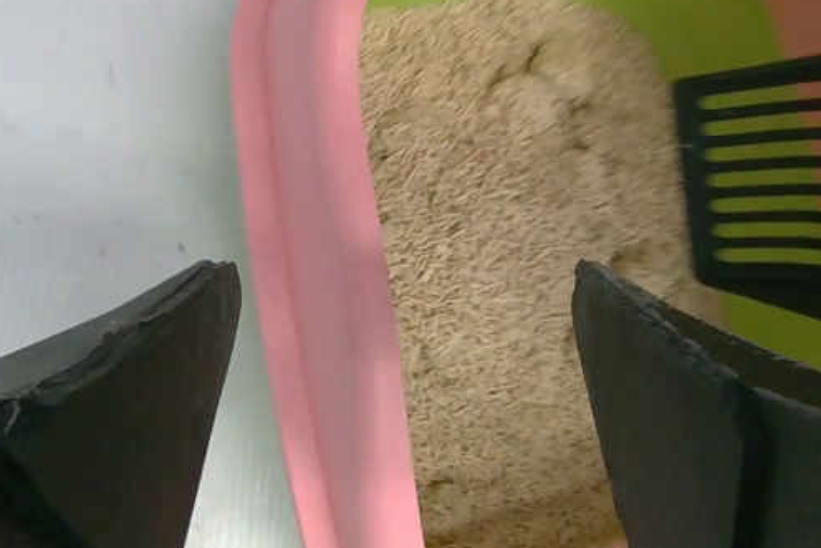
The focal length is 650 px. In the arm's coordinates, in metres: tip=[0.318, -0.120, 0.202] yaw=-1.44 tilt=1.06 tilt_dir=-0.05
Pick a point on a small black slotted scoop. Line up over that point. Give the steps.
Small black slotted scoop: pixel (806, 184)
Where the gripper would land: (356, 279)
Gap right in the image ≈ 0.184 m
Gap up in the image ≈ 0.039 m
Image right, in the arm's axes = (cos(yaw), sin(yaw)) = (cos(-1.44), sin(-1.44)) = (0.130, -0.991)
Image up, in the arm's axes = (-sin(yaw), cos(yaw)) = (0.991, 0.130)
Move = gap right * image right + gap up * image up = 0.184 * (0.130, -0.991) + 0.039 * (0.991, 0.130) = (0.063, -0.177) m
Goal = tip + move = (0.318, -0.120) + (0.063, -0.177) = (0.381, -0.297) m
Distance to move = sqrt(0.063^2 + (-0.177)^2) = 0.188 m
Lined up before moving (within 0.02 m)? 0.188 >= 0.02, so no
